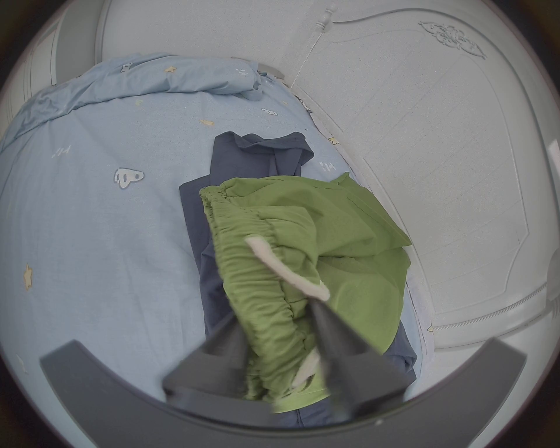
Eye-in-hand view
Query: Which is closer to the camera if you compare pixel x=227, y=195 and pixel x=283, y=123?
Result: pixel x=227, y=195
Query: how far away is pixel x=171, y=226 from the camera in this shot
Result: about 16.0 cm
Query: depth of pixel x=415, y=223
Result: about 30.1 cm
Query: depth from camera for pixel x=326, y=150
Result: about 41.0 cm
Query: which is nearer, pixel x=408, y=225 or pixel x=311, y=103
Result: pixel x=408, y=225
